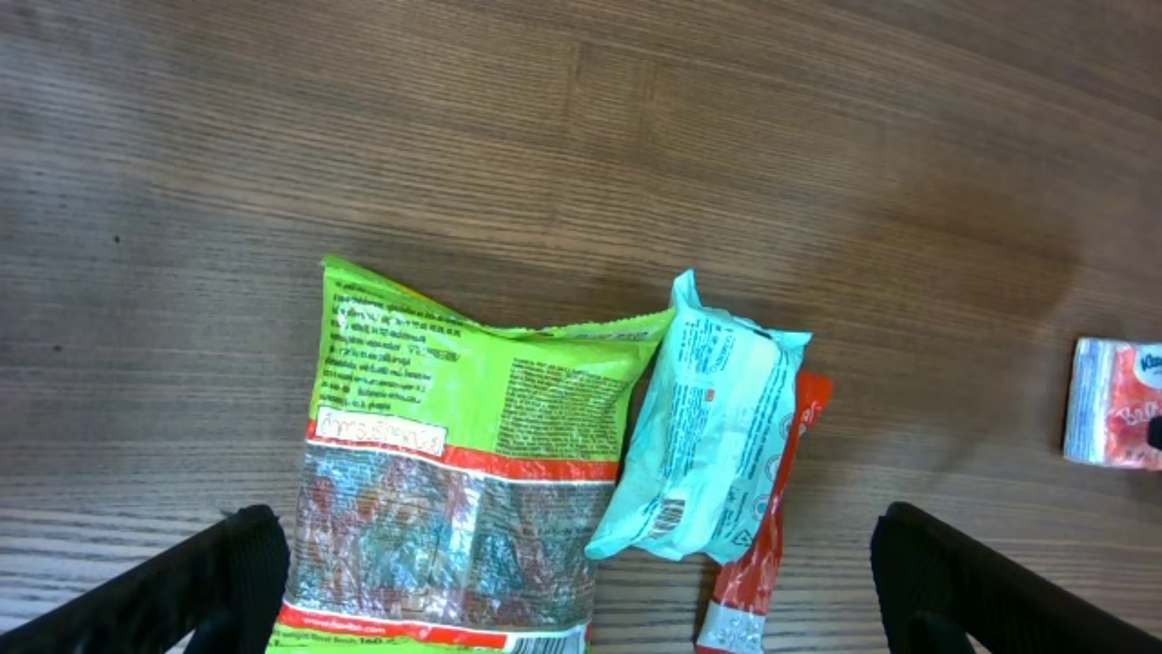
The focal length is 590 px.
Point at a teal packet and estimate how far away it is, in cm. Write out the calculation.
Position in the image: (692, 496)
Opposite edges: (666, 556), (745, 318)
Span in the image = sqrt((745 - 666)**2 + (556 - 318)**2) = 251 px
Real span ~ 11.0 cm
Depth = focal length * real span / span in the image = 590 * 11.0 / 251 = 25.9 cm
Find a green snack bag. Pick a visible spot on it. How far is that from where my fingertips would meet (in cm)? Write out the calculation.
Where the fingertips would meet: at (577, 537), depth ~ 9.5 cm
Green snack bag: at (465, 426), depth ~ 23.0 cm
Ahead = object depth - fingertip depth = 23.0 - 9.5 = 13.5 cm
Right of the fingertips ~ -4.5 cm
Down from the fingertips ~ 0.4 cm
Straight-line distance = sqrt(ahead**2 + right**2 + down**2) = sqrt(13.5**2 + (-4.5)**2 + 0.4**2) = 14.2 cm
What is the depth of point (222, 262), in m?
0.230
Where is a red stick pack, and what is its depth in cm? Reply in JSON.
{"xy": [739, 602], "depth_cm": 28.3}
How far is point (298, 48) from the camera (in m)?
0.234
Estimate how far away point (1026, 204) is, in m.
0.338
